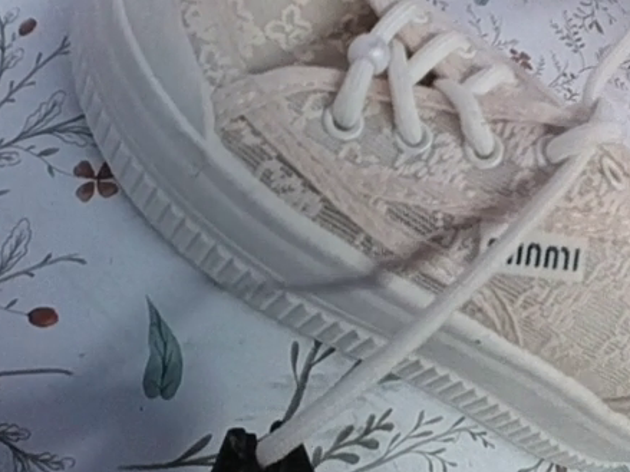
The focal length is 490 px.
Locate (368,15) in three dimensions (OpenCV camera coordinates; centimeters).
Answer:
(1.5, -5.9, 12.3)

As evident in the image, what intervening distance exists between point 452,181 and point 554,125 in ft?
0.100

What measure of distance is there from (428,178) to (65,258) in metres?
0.095

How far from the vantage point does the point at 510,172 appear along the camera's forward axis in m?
0.100

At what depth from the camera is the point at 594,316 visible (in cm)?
9.7

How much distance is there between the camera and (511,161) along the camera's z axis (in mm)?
101

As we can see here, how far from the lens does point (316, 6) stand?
0.405 feet

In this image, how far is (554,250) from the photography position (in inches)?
3.76

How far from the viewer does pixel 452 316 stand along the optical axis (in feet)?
0.340

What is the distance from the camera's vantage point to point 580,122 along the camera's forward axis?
0.100 m

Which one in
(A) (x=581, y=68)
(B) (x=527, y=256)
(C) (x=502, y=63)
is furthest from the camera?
(A) (x=581, y=68)

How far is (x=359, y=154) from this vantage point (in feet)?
0.333

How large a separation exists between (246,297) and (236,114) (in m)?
0.051

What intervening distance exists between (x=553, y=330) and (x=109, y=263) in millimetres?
112

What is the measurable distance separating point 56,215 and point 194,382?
0.195 ft

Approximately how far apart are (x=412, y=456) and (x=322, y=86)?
10.7cm

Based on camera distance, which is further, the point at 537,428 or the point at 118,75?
the point at 537,428

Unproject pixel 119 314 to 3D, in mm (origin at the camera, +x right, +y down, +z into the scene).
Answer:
(-51, 21, 121)

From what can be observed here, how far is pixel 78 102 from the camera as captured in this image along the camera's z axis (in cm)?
13.4

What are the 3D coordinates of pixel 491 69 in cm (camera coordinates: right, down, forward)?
(4.6, -4.1, 11.5)

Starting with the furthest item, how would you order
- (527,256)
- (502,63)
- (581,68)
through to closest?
(581,68), (502,63), (527,256)

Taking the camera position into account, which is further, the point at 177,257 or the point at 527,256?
the point at 177,257

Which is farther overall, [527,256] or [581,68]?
[581,68]
